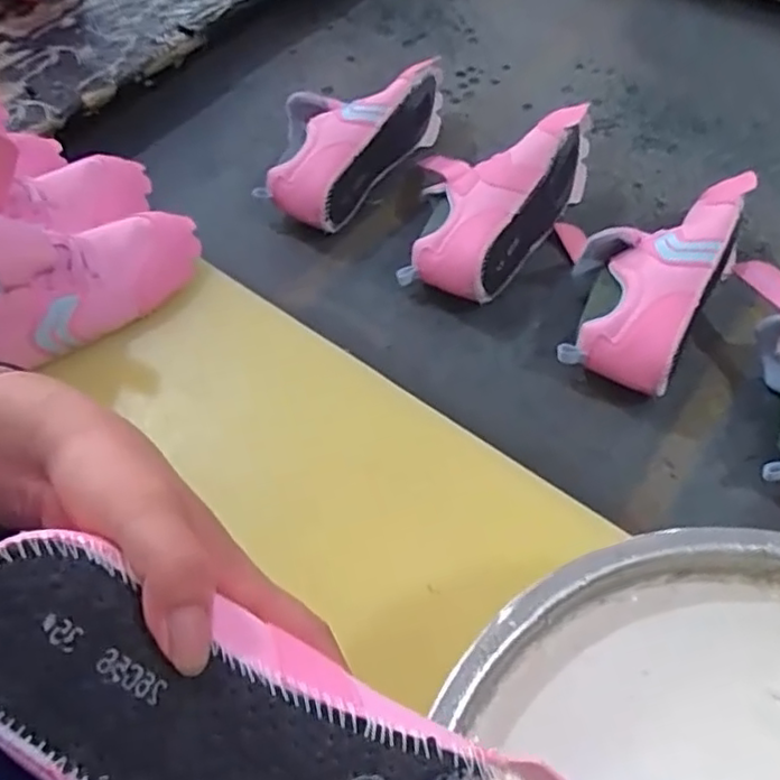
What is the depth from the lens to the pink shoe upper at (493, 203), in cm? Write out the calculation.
Edges: (398, 281), (588, 104)
Physical span across the view ≈ 24.9 cm
Span in the image = √((588 − 398)² + (281 − 104)²) = 260 px
Focal length ≈ 700 px
Depth = focal length × physical span / span in the image = 700 × 24.9 / 260 = 67.0 cm
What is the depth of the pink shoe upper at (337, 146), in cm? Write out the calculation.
Edges: (276, 206), (438, 58)
Physical span across the view ≈ 22.8 cm
Span in the image = √((438 − 276)² + (206 − 58)²) = 219 px
Depth = focal length × physical span / span in the image = 700 × 22.8 / 219 = 72.9 cm
